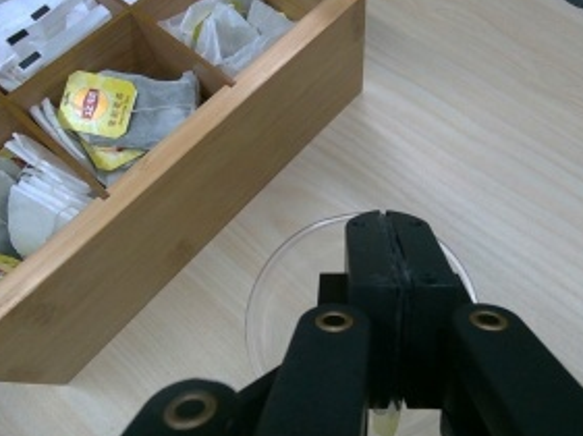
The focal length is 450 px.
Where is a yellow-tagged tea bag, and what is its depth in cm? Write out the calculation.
Position in the image: (98, 98)
Opposite edges: (63, 98), (130, 111)
Span in pixels = sqrt((130 - 63)^2 + (111 - 98)^2) = 68 px
True span ≈ 3.1 cm
Depth = focal length * true span / span in pixels = 450 * 3.1 / 68 = 20.5 cm
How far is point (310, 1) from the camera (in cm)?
22.8
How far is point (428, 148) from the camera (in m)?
0.27
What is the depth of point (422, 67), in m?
0.29
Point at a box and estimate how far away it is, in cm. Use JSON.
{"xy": [46, 318], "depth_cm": 17.7}
